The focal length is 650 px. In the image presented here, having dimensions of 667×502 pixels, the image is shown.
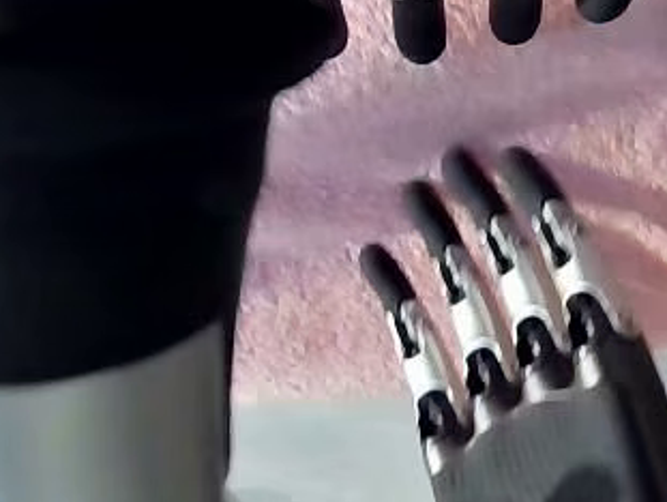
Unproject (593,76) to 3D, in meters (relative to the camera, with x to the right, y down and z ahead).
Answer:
(0.115, -0.077, 0.268)

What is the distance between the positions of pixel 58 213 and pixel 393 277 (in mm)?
176

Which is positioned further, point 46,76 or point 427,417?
point 427,417

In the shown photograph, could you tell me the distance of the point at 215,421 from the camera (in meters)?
0.085

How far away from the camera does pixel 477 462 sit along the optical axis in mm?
195

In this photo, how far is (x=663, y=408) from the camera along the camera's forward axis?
16.3cm

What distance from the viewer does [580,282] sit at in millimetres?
197

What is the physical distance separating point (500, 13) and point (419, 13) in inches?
0.96

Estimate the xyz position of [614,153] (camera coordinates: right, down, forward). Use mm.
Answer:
(133, -46, 288)

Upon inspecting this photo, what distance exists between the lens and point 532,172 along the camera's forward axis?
23.5cm

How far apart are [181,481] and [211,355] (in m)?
0.015

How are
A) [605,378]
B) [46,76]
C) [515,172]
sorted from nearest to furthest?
1. [46,76]
2. [605,378]
3. [515,172]

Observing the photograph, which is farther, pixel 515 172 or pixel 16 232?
pixel 515 172

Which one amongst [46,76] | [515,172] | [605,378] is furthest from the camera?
[515,172]

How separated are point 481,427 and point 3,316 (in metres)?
0.159

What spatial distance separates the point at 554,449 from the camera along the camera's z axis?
0.175 meters

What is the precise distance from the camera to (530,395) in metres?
0.189

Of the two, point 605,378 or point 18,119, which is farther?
point 605,378

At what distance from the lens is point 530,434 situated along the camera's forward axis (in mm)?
184

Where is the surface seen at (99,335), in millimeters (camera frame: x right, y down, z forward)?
(-23, 8, 70)

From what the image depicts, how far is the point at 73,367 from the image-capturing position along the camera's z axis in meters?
0.071
